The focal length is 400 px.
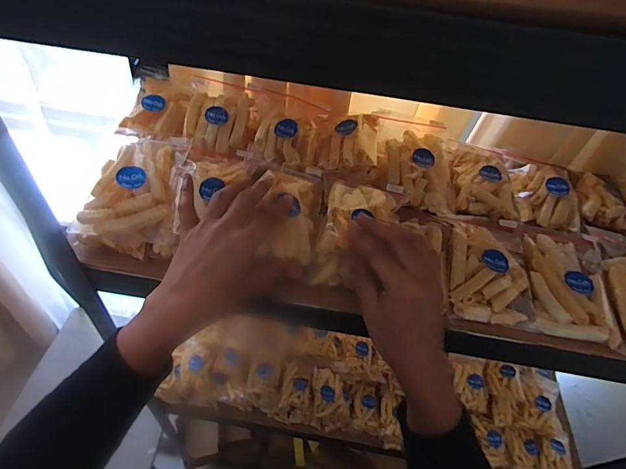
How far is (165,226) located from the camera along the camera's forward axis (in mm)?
411

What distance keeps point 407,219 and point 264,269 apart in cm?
20.5

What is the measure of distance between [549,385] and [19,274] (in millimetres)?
1319

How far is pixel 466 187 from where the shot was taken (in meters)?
0.539

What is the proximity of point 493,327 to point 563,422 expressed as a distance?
63.4cm

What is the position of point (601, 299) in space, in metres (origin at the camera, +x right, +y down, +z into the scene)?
(0.304, 0.069, 0.449)

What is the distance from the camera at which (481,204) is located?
0.528 metres

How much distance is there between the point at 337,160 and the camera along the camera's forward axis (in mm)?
504

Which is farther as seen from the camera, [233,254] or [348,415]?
[348,415]

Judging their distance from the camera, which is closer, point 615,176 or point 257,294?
point 257,294

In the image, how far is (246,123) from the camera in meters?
0.512

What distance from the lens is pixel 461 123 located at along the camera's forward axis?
2.070 feet

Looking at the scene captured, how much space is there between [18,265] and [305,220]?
1.006 m

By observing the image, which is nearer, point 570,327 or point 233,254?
point 233,254

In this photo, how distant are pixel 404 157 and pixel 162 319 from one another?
339 millimetres

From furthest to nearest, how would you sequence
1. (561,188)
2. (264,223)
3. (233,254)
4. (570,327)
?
(561,188), (570,327), (264,223), (233,254)

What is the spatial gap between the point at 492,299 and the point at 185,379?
2.005 ft

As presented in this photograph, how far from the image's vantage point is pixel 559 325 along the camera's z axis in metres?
0.430

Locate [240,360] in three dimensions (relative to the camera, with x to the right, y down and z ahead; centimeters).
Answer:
(-14.3, 24.8, 78.2)

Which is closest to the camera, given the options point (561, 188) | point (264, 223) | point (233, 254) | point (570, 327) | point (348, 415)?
point (233, 254)

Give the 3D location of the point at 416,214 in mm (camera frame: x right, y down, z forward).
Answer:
(128, -25, 511)

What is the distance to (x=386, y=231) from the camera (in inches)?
15.39

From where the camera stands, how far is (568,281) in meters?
0.456
